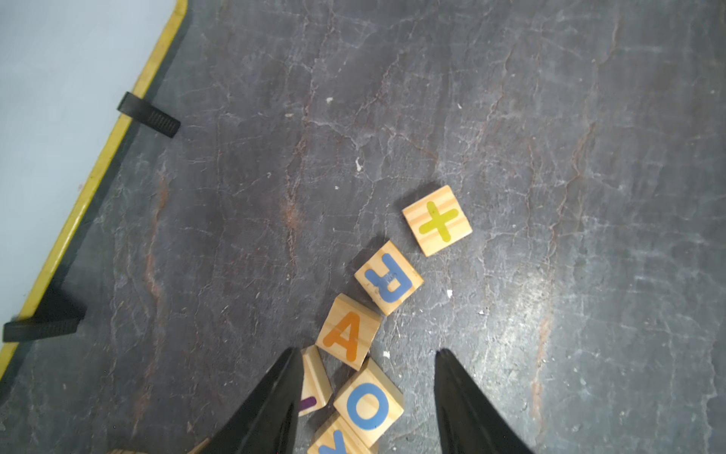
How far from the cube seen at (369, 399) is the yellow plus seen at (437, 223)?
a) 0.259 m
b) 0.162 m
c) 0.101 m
c
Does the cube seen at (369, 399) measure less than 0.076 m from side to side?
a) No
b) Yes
b
